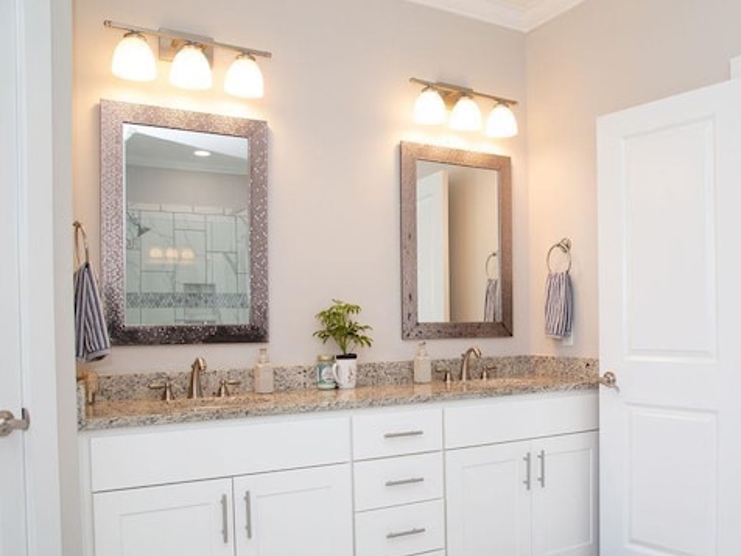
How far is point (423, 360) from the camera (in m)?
3.154
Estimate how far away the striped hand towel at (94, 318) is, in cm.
225.3
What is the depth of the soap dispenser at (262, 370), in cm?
274.6
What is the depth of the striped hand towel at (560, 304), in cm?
334.0
